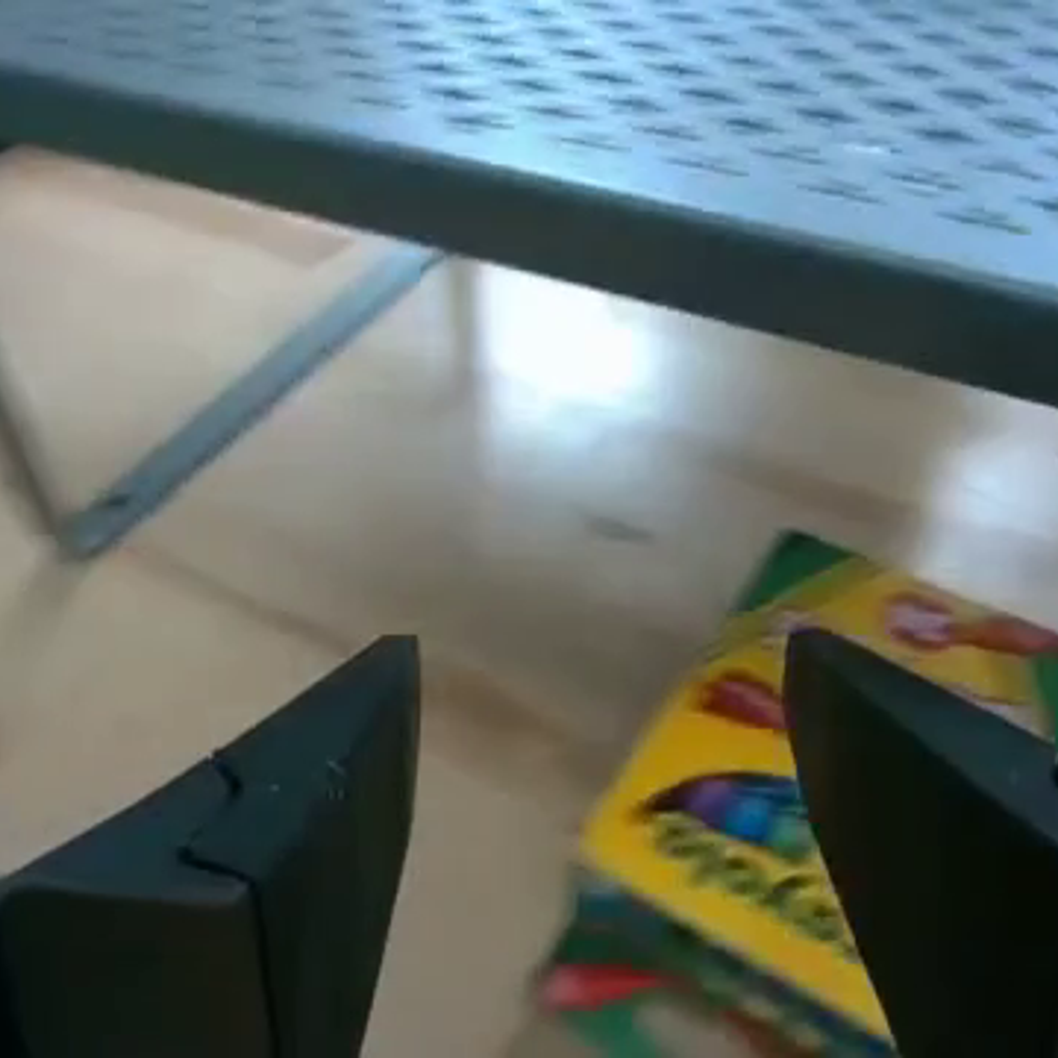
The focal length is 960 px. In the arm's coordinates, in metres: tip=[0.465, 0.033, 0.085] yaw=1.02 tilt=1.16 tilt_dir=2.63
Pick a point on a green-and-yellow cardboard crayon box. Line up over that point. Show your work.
Green-and-yellow cardboard crayon box: pixel (697, 839)
Going straight down, the gripper lands at: (634, 1002)
Offset right in the image ≈ 0.012 m
Offset up in the image ≈ 0.018 m
Image right, in the arm's axes = (cos(yaw), sin(yaw)) = (cos(1.02), sin(1.02)) = (0.523, 0.852)
Image up, in the arm's axes = (-sin(yaw), cos(yaw)) = (-0.852, 0.523)
Move = offset right * image right + offset up * image up = 0.012 * (0.523, 0.852) + 0.018 * (-0.852, 0.523) = (-0.009, 0.020) m
Goal = tip + move = (0.465, 0.033) + (-0.009, 0.020) = (0.456, 0.053) m
Distance to move = sqrt((-0.009)^2 + 0.020^2) = 0.022 m
Lined up before moving (within 0.02 m)? 0.022 >= 0.02, so no
